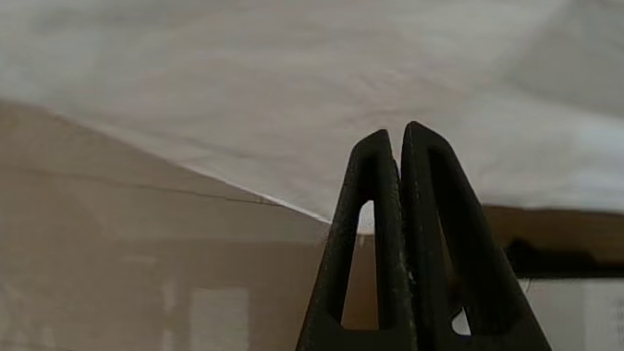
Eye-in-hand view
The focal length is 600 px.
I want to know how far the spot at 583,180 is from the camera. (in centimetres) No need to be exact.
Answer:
37 centimetres
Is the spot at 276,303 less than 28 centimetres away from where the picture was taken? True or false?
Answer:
False
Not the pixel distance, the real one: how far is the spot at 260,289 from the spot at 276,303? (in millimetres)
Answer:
25 millimetres
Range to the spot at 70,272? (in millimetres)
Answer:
705 millimetres
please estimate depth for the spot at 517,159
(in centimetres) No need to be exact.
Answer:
37 centimetres
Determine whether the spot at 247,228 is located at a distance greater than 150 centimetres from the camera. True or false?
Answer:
False
